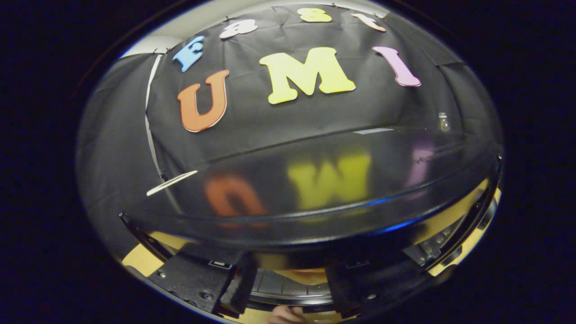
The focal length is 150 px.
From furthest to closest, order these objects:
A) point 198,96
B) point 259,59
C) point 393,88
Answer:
point 198,96 > point 259,59 > point 393,88

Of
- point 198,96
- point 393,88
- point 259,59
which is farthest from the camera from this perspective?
point 198,96

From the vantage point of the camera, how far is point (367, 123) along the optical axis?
19.17 inches

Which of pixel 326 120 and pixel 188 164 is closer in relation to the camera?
pixel 326 120

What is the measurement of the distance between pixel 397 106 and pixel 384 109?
0.082 meters

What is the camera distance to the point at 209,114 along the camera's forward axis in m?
0.554

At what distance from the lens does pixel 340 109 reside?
0.494 metres

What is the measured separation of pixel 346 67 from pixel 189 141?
0.839 m

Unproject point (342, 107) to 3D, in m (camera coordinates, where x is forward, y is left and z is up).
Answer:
(0.491, -0.209, 0.256)

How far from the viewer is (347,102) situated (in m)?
0.484

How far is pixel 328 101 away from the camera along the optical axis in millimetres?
495

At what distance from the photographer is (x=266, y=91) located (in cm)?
51.4

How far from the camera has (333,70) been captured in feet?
1.515

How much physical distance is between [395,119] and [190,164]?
39.04 inches

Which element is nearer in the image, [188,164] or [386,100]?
[386,100]

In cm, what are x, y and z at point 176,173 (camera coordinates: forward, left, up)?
(62.5, 63.3, -4.9)

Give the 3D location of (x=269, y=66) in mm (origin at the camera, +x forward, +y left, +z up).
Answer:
(487, 86, 494)

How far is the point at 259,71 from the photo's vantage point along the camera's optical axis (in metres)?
0.497

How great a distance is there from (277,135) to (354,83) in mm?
415

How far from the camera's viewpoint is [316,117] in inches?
20.25

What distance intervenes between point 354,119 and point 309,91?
0.218m

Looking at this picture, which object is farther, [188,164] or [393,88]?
[188,164]

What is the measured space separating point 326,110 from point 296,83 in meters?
0.179
